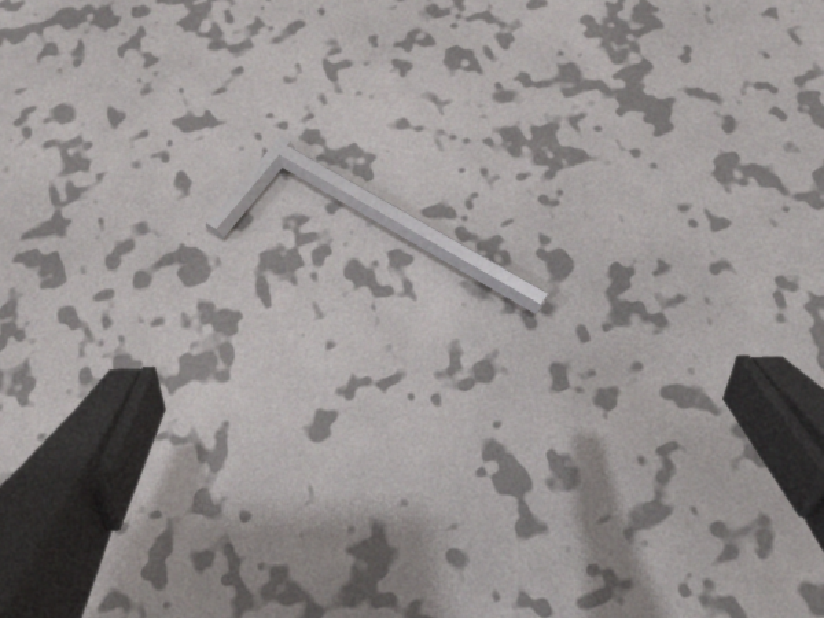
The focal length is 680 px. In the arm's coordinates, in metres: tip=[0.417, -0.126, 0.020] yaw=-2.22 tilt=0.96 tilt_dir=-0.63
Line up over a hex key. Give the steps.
Hex key: pixel (376, 213)
Spot straight below the gripper: (434, 452)
Gap right in the picture ≈ -0.011 m
Gap up in the picture ≈ 0.059 m
Picture right, in the arm's axes = (cos(yaw), sin(yaw)) = (cos(-2.22), sin(-2.22)) = (-0.605, -0.797)
Picture up, in the arm's axes = (-sin(yaw), cos(yaw)) = (0.797, -0.605)
Move = gap right × picture right + gap up × picture up = -0.011 × (-0.605, -0.797) + 0.059 × (0.797, -0.605) = (0.054, -0.027) m
Goal = tip + move = (0.417, -0.126) + (0.054, -0.027) = (0.471, -0.153) m
Length of the move = √(0.054² + (-0.027)²) = 0.060 m
Lined up before moving (within 0.02 m)? 0.060 ≥ 0.02, so no
